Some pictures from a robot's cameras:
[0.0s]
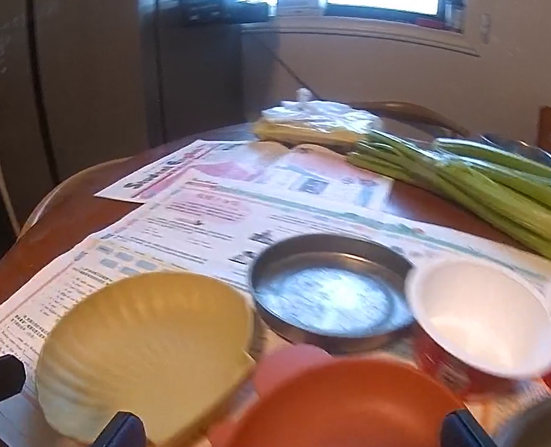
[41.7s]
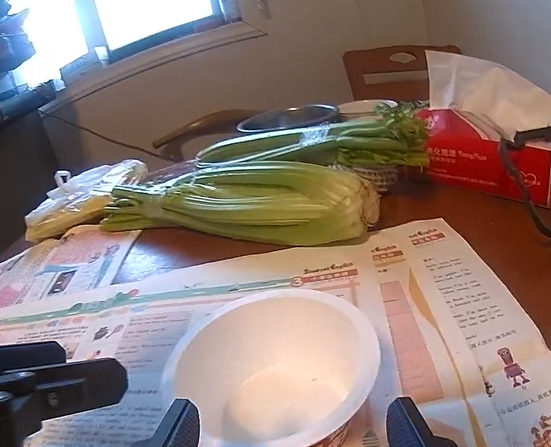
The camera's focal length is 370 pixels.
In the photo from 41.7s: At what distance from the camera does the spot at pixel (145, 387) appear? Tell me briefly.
It's about 229 millimeters away.
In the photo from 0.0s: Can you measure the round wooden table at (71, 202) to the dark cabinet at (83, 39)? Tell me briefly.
About 728 millimeters, straight-line.
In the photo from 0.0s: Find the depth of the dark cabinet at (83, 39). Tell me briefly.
896 millimeters, roughly.
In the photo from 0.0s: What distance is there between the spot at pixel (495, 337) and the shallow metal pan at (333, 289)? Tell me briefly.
Looks like 136 millimeters.
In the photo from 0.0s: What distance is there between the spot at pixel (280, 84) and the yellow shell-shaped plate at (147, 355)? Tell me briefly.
My estimate is 1420 millimeters.
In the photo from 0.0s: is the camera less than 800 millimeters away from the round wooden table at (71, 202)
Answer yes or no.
Yes
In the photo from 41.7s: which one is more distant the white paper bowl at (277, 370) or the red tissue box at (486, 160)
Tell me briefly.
The red tissue box is more distant.
